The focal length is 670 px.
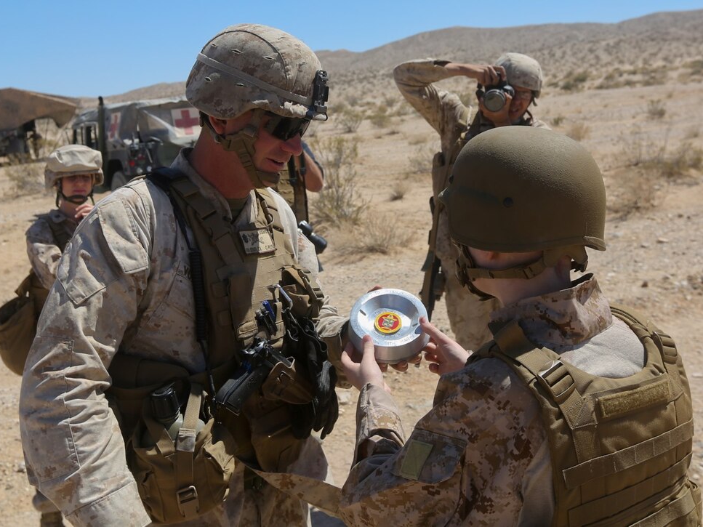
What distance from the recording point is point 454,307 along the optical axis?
4.50m

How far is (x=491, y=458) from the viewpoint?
1.45m

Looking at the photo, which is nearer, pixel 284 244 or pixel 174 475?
pixel 174 475

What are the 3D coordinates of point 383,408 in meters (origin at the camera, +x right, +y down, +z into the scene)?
(0.08, 0.38, 1.76)

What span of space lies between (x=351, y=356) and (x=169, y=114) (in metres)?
10.8

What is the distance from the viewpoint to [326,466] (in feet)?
8.31

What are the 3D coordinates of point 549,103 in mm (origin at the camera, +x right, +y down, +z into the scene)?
(7386, -5974, 25038)

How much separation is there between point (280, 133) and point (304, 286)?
0.53m

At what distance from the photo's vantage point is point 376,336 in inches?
83.8

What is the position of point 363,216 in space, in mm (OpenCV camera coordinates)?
(194, -727, 10545)

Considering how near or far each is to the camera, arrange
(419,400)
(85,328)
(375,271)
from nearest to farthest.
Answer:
1. (85,328)
2. (419,400)
3. (375,271)

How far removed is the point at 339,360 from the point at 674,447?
1145mm

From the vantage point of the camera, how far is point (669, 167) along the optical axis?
11052mm

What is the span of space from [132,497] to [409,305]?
40.9 inches

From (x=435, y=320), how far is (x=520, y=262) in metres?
4.74

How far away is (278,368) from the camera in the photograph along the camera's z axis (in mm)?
2096

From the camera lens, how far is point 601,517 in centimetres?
147

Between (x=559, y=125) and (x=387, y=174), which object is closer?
(x=387, y=174)

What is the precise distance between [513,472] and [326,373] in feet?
3.15

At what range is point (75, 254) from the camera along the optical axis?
5.91ft

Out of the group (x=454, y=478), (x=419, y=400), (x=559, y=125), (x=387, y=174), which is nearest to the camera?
(x=454, y=478)

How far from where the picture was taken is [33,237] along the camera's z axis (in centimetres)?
397

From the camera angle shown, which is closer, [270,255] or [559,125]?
[270,255]
